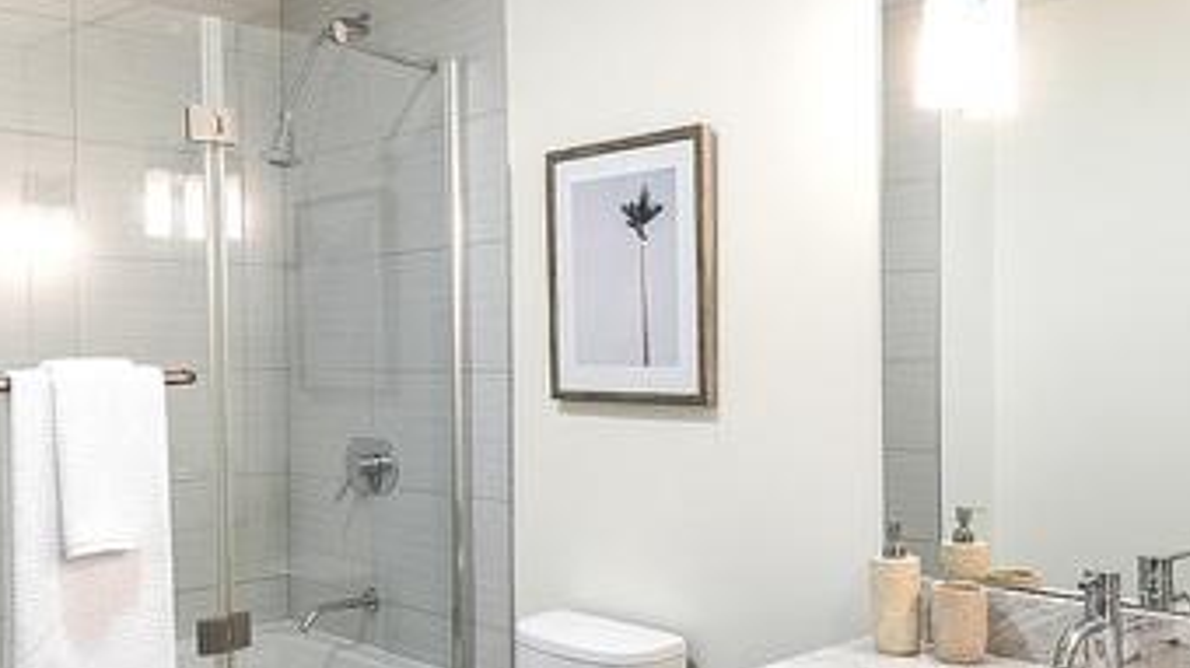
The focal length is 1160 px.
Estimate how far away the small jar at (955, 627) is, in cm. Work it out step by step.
Edges: (959, 580), (959, 663)
Real size ≈ 13.1 cm
Size in pixels = 663 - 580 = 83 px
Depth = focal length · real size / size in pixels = 1160 · 13.1 / 83 = 183.1 cm
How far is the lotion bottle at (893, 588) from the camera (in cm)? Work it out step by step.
Edges: (897, 521), (896, 656)
Real size ≈ 21.8 cm
Size in pixels = √((897 - 896)² + (656 - 521)²) = 135 px
Depth = focal length · real size / size in pixels = 1160 · 21.8 / 135 = 187.3 cm
